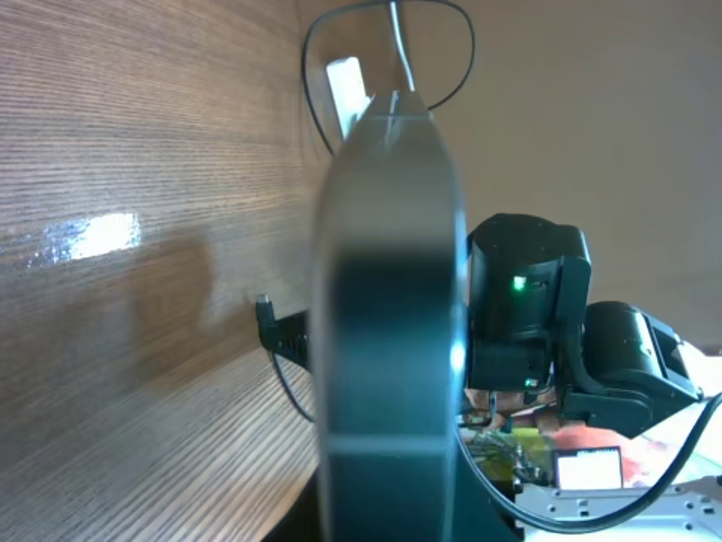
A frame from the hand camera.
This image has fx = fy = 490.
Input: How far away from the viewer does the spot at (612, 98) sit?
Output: 0.834 m
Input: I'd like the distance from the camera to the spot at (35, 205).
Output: 0.226 m
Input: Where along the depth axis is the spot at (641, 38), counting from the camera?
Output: 0.800 m
